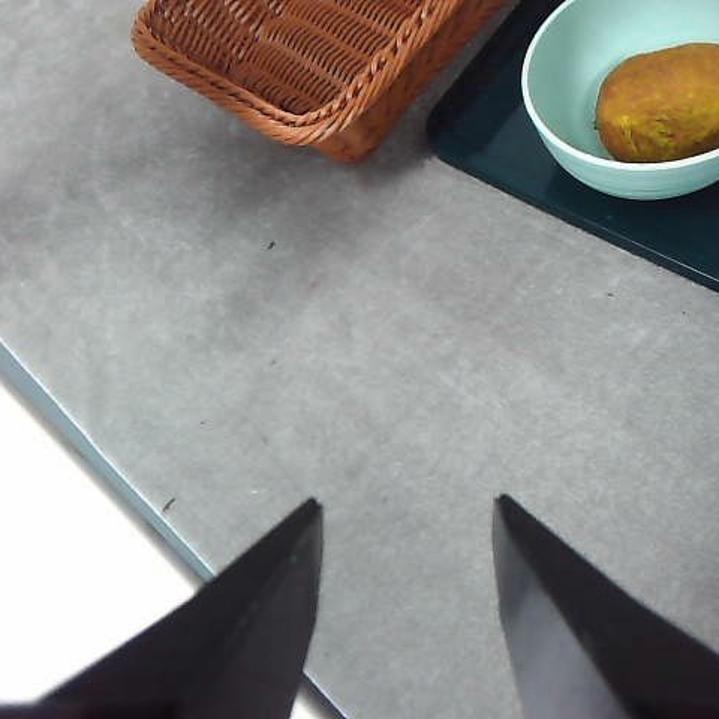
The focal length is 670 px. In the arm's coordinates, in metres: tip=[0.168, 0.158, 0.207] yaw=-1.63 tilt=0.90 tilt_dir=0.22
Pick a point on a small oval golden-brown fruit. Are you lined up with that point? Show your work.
Small oval golden-brown fruit: pixel (674, 101)
Where the gripper would land, going straight down: (551, 626)
Error right in the image ≈ 0.082 m
Error up in the image ≈ 0.209 m
Image right, in the arm's axes = (cos(yaw), sin(yaw)) = (cos(-1.63), sin(-1.63)) = (-0.059, -0.998)
Image up, in the arm's axes = (-sin(yaw), cos(yaw)) = (0.998, -0.059)
Move = error right × image right + error up × image up = 0.082 × (-0.059, -0.998) + 0.209 × (0.998, -0.059) = (0.204, -0.094) m
Goal = tip + move = (0.168, 0.158) + (0.204, -0.094) = (0.372, 0.064) m
Length of the move = √(0.204² + (-0.094)²) = 0.225 m
Lined up (within 0.02 m)? 0.225 ≥ 0.02, so no
